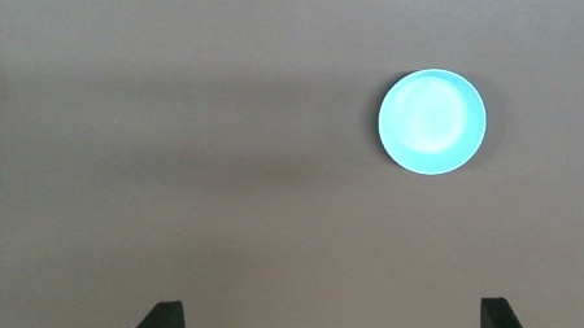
Input: Not the length, the width: how wide is the blue bowl?
Output: 12.2 centimetres
Input: How far is the blue bowl from me, looking through this camera?
Output: 59.0 centimetres
